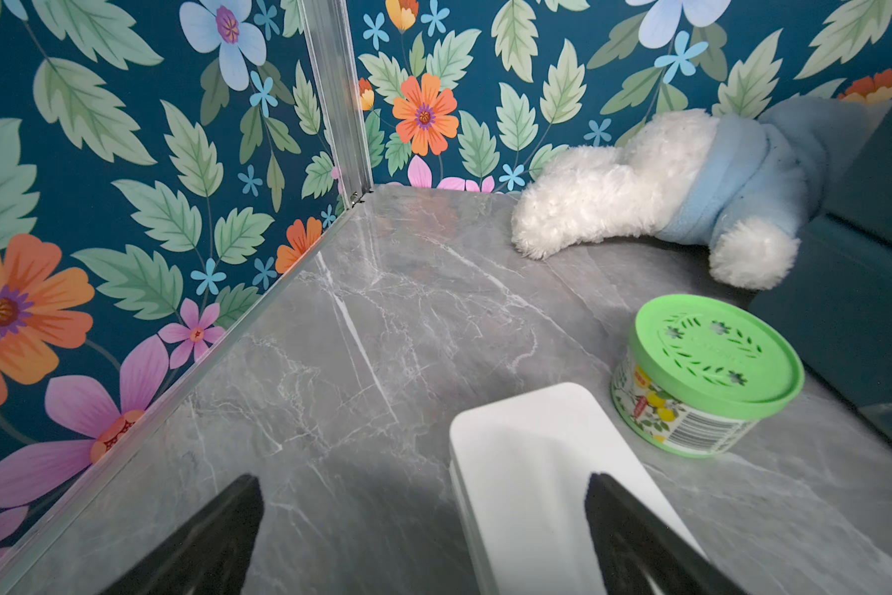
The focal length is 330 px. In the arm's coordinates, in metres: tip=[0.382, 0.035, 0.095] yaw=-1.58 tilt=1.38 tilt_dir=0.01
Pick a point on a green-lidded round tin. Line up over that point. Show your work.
Green-lidded round tin: pixel (710, 373)
Going straight down, the gripper lands at: (441, 585)
Offset right in the image ≈ 0.131 m
Offset up in the image ≈ 0.060 m
Image right, in the arm's axes = (cos(yaw), sin(yaw)) = (cos(-1.58), sin(-1.58)) = (-0.009, -1.000)
Image up, in the arm's axes = (-sin(yaw), cos(yaw)) = (1.000, -0.009)
Move = offset right · image right + offset up · image up = 0.131 · (-0.009, -1.000) + 0.060 · (1.000, -0.009) = (0.059, -0.132) m
Goal = tip + move = (0.382, 0.035) + (0.059, -0.132) = (0.441, -0.097) m
Length of the move = √(0.059² + (-0.132)²) = 0.145 m
Lined up to begin with (within 0.02 m)? 0.145 ≥ 0.02, so no
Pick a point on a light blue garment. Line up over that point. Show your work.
Light blue garment: pixel (777, 160)
Going straight down, the gripper lands at: (441, 585)
Offset right in the image ≈ 0.236 m
Offset up in the image ≈ 0.189 m
Image right, in the arm's axes = (cos(yaw), sin(yaw)) = (cos(-1.58), sin(-1.58)) = (-0.009, -1.000)
Image up, in the arm's axes = (-sin(yaw), cos(yaw)) = (1.000, -0.009)
Move = offset right · image right + offset up · image up = 0.236 · (-0.009, -1.000) + 0.189 · (1.000, -0.009) = (0.187, -0.238) m
Goal = tip + move = (0.382, 0.035) + (0.187, -0.238) = (0.569, -0.203) m
Length of the move = √(0.187² + (-0.238)²) = 0.303 m
Lined up to begin with (within 0.02 m)? 0.303 ≥ 0.02, so no
